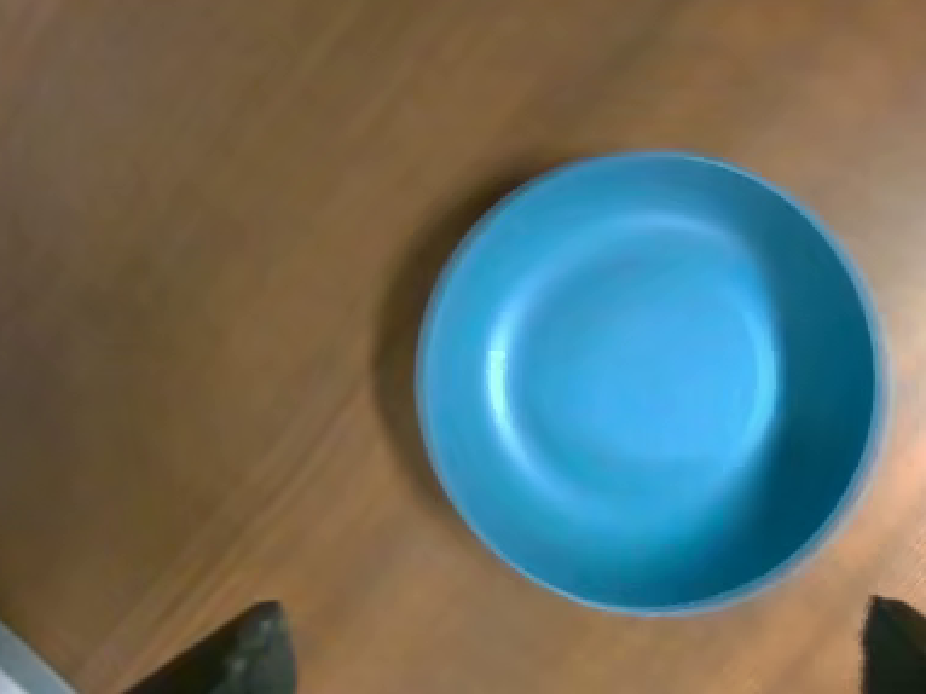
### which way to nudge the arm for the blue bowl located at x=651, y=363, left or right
Right

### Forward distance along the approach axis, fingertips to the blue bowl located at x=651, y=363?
Approx. 28.1 centimetres

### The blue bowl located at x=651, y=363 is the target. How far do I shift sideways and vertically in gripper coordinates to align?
Right by 4.3 centimetres, then down by 9.3 centimetres

